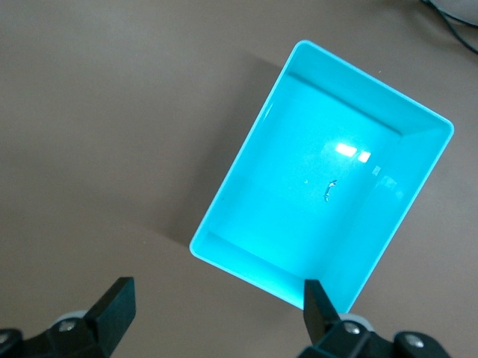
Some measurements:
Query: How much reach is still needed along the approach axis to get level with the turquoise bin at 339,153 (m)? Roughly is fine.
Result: 0.33
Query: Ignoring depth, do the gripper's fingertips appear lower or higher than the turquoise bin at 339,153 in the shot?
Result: Lower
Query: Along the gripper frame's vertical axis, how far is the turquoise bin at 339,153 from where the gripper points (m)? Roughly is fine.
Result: 0.07 up
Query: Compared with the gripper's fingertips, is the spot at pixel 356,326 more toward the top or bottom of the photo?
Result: Bottom
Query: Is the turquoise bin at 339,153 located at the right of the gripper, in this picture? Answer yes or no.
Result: Yes
